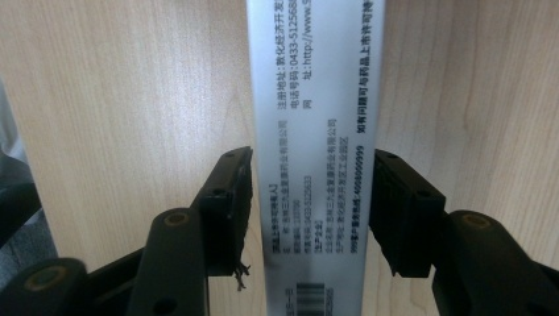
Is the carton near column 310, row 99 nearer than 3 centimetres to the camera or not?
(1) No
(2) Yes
(1) No

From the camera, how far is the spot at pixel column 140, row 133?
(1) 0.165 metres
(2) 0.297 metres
(1) 0.165 metres

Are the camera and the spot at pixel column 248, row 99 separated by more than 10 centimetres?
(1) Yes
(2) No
(1) Yes

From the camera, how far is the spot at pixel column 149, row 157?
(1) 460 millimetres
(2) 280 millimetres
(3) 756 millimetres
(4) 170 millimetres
(4) 170 millimetres

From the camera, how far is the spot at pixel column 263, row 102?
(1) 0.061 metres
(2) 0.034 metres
(1) 0.061 metres

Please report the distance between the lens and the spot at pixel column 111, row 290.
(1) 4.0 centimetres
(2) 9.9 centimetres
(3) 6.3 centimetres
(3) 6.3 centimetres

